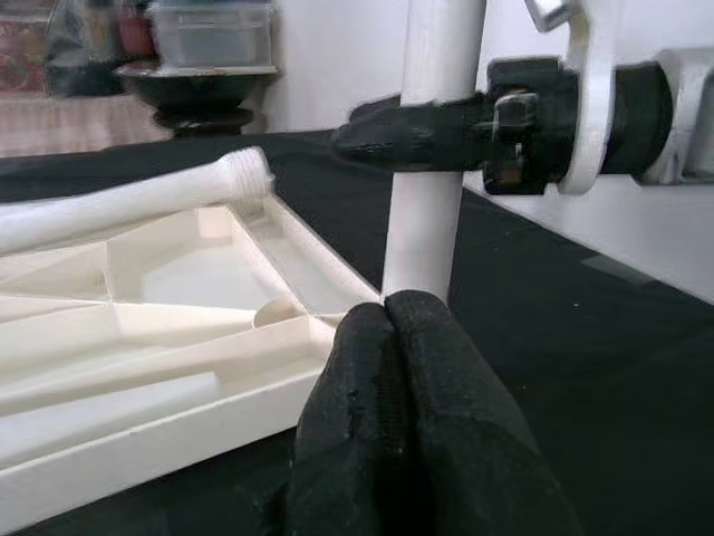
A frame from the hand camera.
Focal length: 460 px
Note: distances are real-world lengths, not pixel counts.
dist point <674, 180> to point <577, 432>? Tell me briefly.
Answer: It comes to 0.13 metres.
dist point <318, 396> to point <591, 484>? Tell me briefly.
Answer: approx 0.19 metres
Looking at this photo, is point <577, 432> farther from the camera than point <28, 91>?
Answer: Nope
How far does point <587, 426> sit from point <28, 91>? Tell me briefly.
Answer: Around 1.37 metres, point to point.
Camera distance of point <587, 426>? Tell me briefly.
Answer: It's 0.23 metres away.
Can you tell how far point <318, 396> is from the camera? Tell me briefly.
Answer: About 0.07 metres.
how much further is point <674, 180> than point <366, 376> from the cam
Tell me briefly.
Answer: That's about 0.12 metres.
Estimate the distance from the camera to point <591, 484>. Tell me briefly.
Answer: Roughly 0.21 metres.
